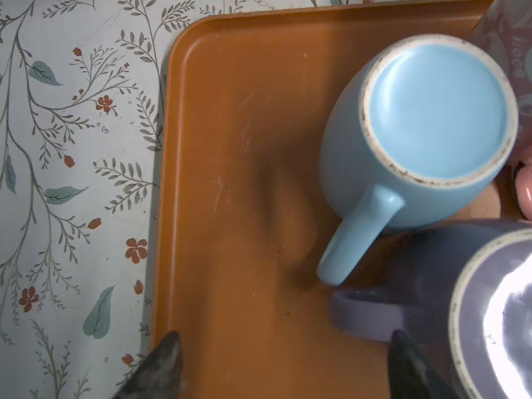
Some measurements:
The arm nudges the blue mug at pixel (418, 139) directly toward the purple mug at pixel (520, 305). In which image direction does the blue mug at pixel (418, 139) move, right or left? Right
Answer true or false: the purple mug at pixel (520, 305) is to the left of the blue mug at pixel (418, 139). False
